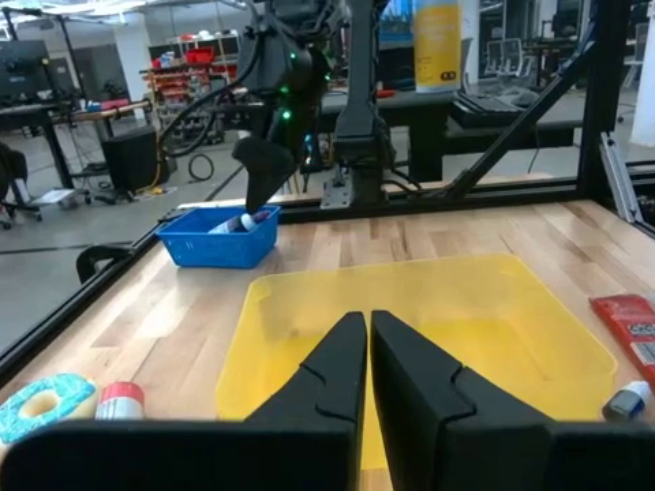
lateral delta fingertips to the yellow tray @ (475, 300)
[a] right by 145 millimeters
[b] left by 145 millimeters
=> [a]
How far must I push the gripper forward so the fingertips line up with the yellow tray @ (475, 300)?
[a] 210 millimeters
[b] 326 millimeters
=> [b]
